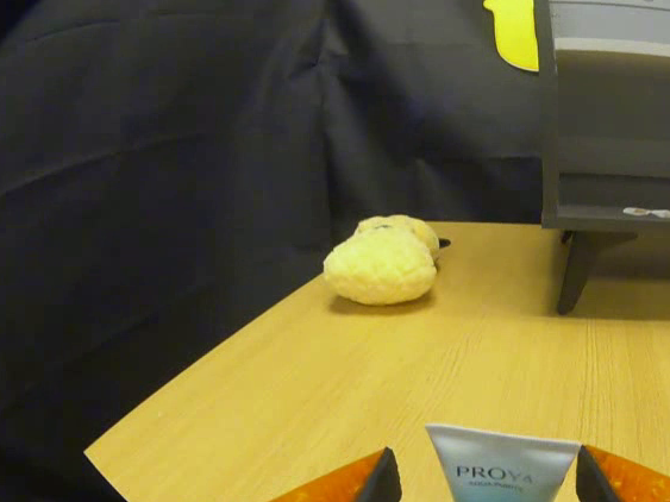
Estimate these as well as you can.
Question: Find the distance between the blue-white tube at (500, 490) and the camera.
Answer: Around 10.5 centimeters.

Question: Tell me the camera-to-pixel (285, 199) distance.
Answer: Around 92.5 centimeters.

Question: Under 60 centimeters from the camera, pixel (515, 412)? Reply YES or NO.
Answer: YES.

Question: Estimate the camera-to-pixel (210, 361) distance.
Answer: Around 41.1 centimeters.

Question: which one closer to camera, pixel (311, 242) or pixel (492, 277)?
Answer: Pixel (492, 277).

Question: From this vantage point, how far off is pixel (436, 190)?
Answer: Around 87.4 centimeters.

